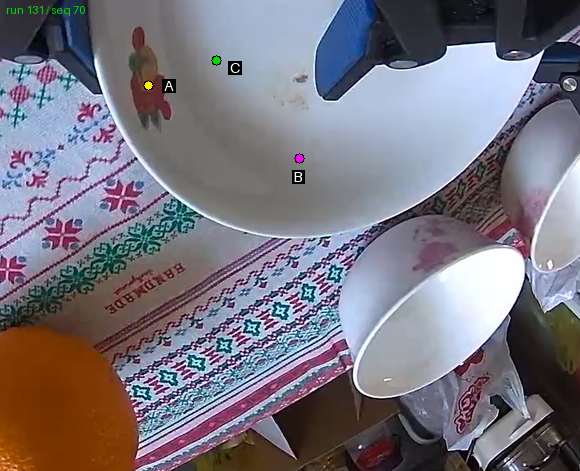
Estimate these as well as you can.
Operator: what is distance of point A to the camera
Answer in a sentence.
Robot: It's about 5.2 in away.
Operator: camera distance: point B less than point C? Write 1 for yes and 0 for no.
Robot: 0
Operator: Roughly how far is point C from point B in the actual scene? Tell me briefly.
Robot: Roughly 1.8 in.
